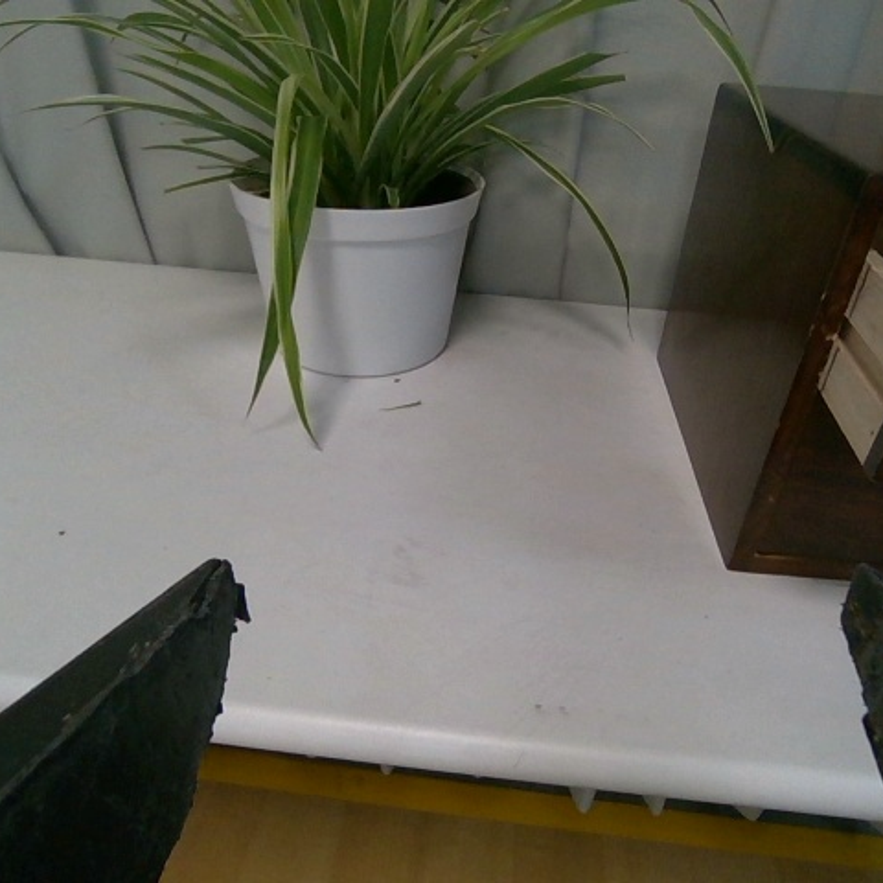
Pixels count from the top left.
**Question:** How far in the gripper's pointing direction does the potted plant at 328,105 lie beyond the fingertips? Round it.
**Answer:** ~17 inches

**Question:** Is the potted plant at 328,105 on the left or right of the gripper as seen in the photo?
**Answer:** left

